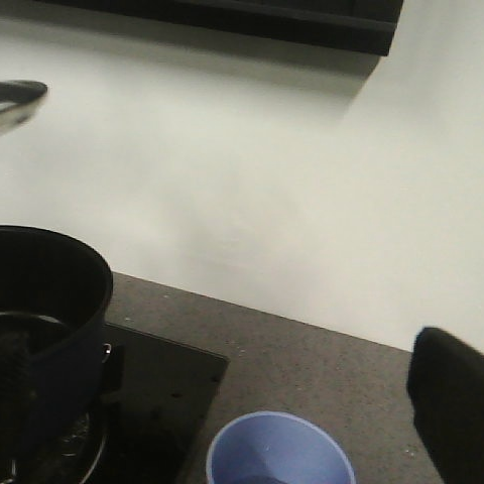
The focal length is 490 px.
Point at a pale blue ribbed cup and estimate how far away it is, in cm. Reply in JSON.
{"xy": [264, 448], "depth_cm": 31.5}
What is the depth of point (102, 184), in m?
0.579
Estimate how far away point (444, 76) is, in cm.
44.4
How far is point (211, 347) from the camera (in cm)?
51.7
